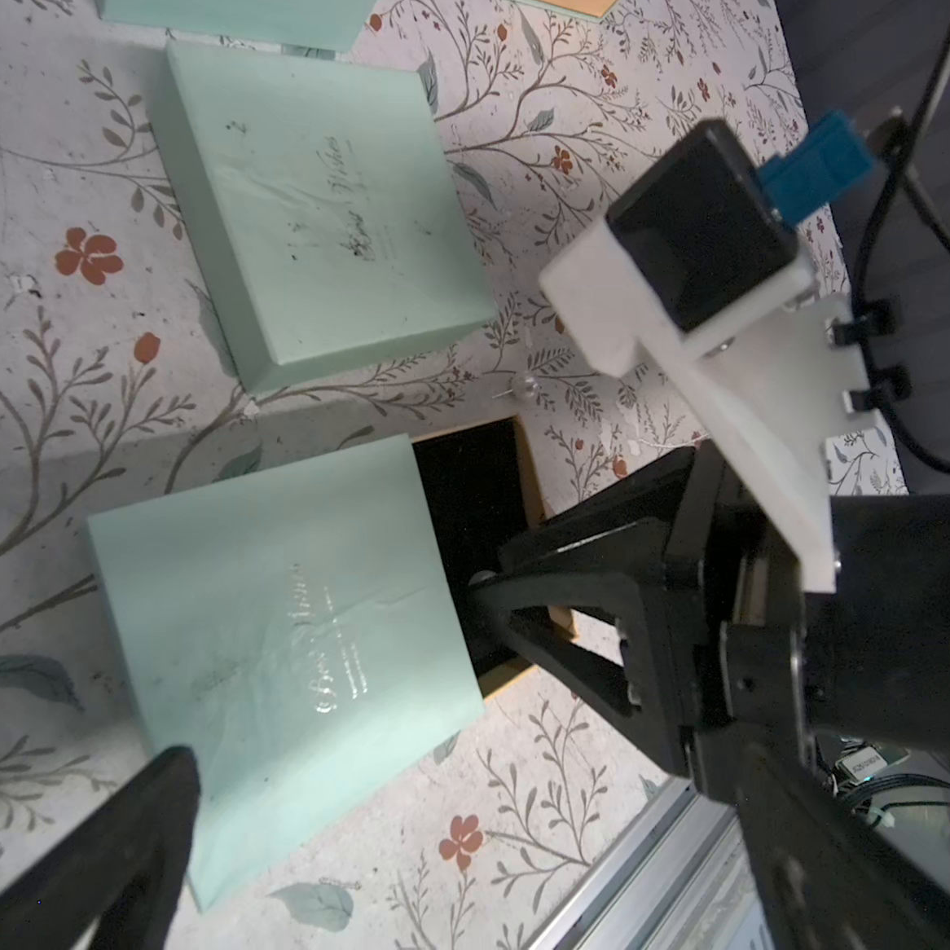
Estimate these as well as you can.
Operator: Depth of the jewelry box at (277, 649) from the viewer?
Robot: ~0.141 meters
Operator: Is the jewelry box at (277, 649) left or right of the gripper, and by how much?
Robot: Left 0.048 meters
